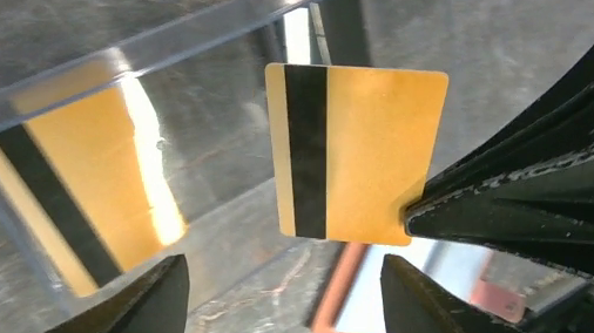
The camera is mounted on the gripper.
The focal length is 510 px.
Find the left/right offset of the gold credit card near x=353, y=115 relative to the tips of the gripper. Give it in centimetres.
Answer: right 2.1
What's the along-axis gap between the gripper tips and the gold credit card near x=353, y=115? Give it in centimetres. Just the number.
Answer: 3.9
